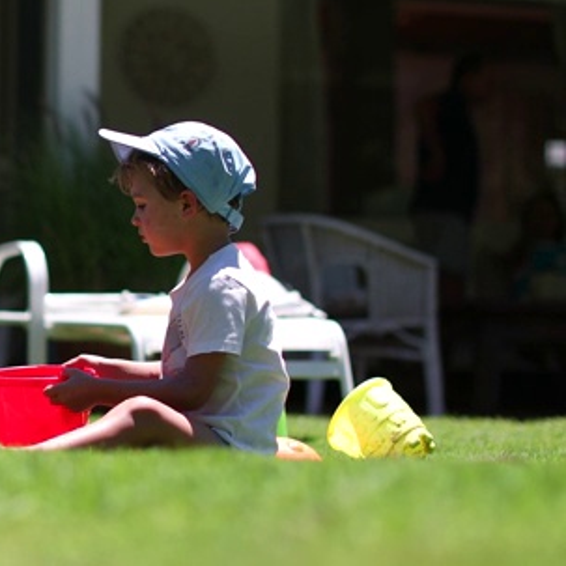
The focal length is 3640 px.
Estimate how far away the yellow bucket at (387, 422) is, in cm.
874.2
